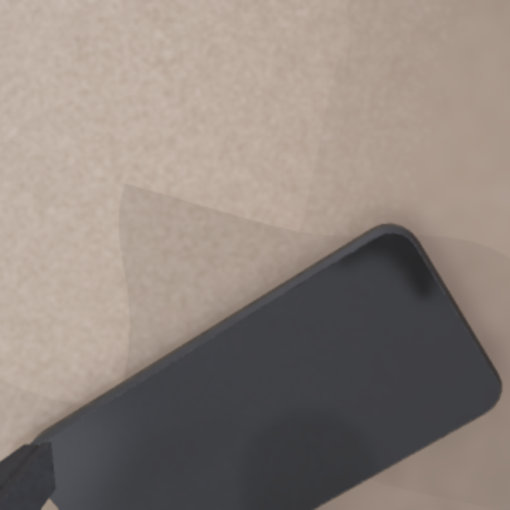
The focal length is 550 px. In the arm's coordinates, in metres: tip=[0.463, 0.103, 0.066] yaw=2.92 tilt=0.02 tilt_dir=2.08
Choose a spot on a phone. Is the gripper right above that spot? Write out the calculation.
Phone: at (286, 393)
Going straight down, the gripper lands at: (303, 345)
Error right in the image: about -0.005 m
Error up in the image: about -0.017 m
Image right, in the arm's axes = (cos(yaw), sin(yaw)) = (cos(2.92), sin(2.92)) = (-0.976, 0.220)
Image up, in the arm's axes = (-sin(yaw), cos(yaw)) = (-0.220, -0.976)
Move = error right * image right + error up * image up = -0.005 * (-0.976, 0.220) + (-0.017) * (-0.220, -0.976) = (0.009, 0.015) m
New position = tip + move = (0.463, 0.103) + (0.009, 0.015) = (0.472, 0.118) m
Length of the move = sqrt(0.009^2 + 0.015^2) = 0.017 m
Lined up (within 0.02 m)? 0.017 < 0.02, so yes
